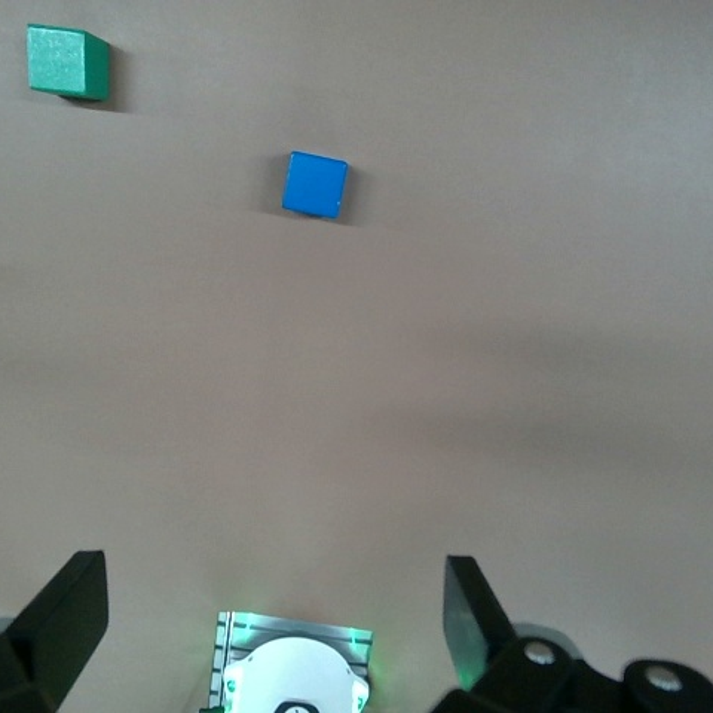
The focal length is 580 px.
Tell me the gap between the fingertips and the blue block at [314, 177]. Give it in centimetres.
40
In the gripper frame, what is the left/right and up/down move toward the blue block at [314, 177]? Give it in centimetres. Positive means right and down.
1, -18
